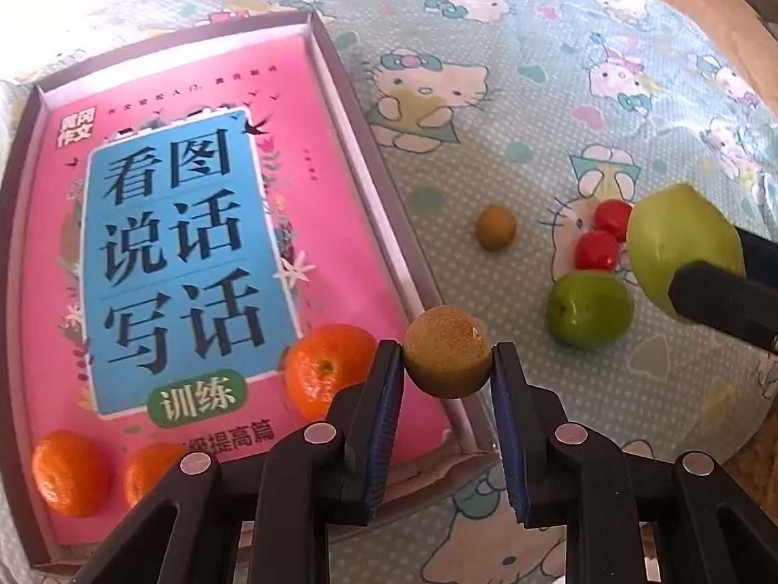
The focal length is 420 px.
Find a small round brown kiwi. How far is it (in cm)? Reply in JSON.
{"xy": [447, 350], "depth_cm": 11.1}
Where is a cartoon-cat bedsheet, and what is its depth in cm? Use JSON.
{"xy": [527, 87], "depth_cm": 32.3}
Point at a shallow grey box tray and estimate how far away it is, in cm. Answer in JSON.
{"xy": [351, 108], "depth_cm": 22.3}
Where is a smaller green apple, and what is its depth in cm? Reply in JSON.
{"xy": [587, 309], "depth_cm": 20.3}
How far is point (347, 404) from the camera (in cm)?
9.2
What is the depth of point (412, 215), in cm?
23.2
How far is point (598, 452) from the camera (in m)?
0.072
